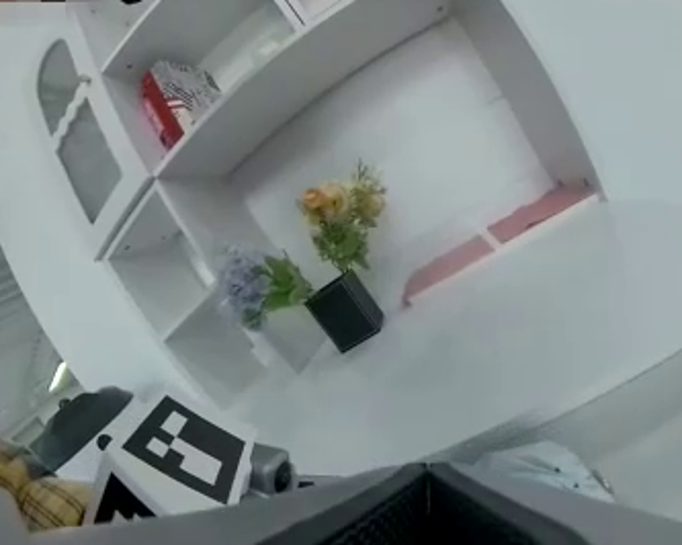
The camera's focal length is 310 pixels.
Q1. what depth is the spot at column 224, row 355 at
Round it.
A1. The camera is 84 centimetres from the spot at column 224, row 355.

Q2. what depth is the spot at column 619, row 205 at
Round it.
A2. The camera is 34 centimetres from the spot at column 619, row 205.

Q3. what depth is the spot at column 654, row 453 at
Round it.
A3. The camera is 15 centimetres from the spot at column 654, row 453.

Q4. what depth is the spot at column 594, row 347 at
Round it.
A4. The camera is 17 centimetres from the spot at column 594, row 347.

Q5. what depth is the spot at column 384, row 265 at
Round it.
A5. The camera is 76 centimetres from the spot at column 384, row 265.

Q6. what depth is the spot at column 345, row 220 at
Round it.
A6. The camera is 50 centimetres from the spot at column 345, row 220.

